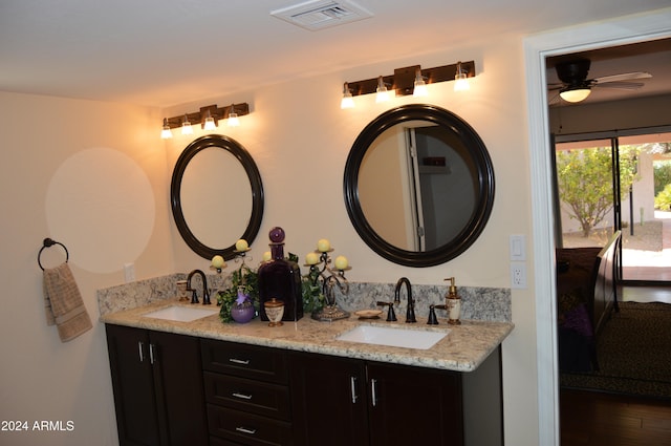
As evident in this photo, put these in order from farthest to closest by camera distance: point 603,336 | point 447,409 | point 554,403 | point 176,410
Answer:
point 603,336 > point 176,410 > point 554,403 > point 447,409

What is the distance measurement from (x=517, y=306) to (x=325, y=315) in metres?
0.95

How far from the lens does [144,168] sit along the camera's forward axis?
3525 millimetres

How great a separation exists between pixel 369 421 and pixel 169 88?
6.92ft

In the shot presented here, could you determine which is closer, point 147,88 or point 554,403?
point 554,403

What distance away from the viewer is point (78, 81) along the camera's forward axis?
2.70 metres

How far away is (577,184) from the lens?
747cm

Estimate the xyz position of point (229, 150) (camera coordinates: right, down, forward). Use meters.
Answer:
(-0.67, -0.46, 3.34)

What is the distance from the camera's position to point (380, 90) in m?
2.67

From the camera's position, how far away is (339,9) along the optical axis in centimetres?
191

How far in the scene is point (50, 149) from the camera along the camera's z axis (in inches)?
118

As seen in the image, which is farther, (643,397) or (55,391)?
(643,397)

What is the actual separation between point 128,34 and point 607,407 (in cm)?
358

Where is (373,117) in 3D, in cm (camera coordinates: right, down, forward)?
(20, -56, 280)

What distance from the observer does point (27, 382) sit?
2.86 m

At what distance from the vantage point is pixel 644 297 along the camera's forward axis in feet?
21.3

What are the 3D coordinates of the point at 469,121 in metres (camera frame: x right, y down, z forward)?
(0.64, -0.49, 2.56)

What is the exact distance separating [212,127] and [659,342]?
4213 millimetres

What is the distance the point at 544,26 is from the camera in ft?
7.50

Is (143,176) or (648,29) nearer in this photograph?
(648,29)

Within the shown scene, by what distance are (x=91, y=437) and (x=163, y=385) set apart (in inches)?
25.0

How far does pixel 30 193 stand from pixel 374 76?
1971 mm

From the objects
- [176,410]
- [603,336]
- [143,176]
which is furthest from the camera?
[603,336]
